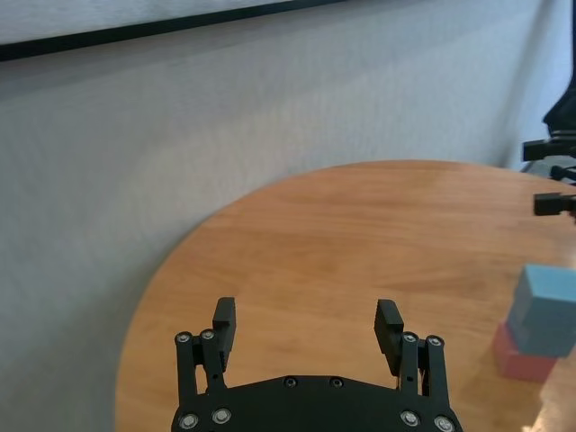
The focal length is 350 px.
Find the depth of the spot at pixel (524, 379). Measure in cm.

About 26.2cm.

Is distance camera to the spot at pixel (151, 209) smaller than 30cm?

No.

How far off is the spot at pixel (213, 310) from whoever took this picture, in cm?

About 35.6cm.

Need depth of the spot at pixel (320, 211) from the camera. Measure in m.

About 0.488m.

